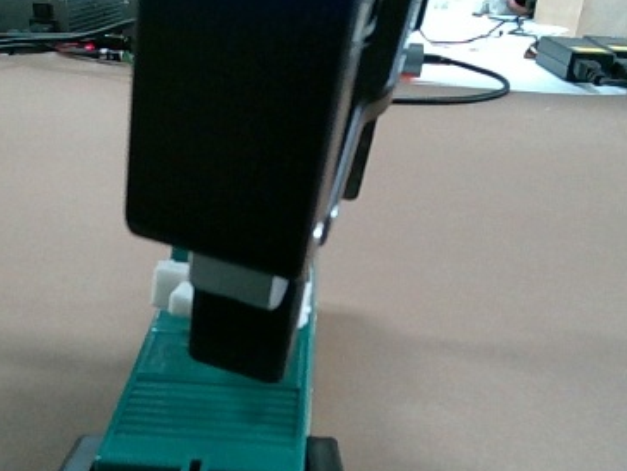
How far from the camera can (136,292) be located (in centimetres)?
24.6

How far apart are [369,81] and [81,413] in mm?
121

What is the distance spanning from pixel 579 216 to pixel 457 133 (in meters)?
0.143

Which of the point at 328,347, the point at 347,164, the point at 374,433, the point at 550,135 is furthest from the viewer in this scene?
the point at 550,135

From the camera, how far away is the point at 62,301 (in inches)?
9.28

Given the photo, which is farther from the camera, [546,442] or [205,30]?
[546,442]

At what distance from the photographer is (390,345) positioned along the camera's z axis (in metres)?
0.226

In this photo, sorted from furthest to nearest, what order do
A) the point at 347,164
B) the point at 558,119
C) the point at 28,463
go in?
the point at 558,119
the point at 28,463
the point at 347,164

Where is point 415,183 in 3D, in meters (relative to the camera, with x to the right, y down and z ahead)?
(0.056, -0.028, 0.374)

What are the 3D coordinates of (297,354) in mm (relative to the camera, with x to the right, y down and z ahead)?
(-4, 29, 163)

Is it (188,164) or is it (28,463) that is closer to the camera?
(188,164)

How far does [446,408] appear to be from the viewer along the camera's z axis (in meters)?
0.199

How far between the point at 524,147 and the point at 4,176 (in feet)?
1.052

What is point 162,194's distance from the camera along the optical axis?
116mm

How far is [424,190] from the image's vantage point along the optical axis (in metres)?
0.363

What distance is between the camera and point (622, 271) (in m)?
0.291

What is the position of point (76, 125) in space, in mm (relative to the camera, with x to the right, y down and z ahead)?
(-158, -74, 435)

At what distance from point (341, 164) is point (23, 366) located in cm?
13.1

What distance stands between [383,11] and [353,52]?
0.111 feet

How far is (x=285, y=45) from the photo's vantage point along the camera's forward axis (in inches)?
4.03

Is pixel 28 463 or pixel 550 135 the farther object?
pixel 550 135

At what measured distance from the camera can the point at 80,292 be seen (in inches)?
9.57
